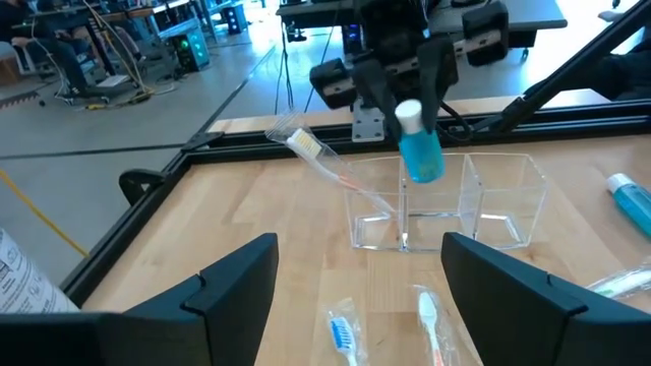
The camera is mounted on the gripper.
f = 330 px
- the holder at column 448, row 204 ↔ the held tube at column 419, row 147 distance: 14 cm
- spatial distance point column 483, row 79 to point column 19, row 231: 347 cm
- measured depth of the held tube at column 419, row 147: 29 cm
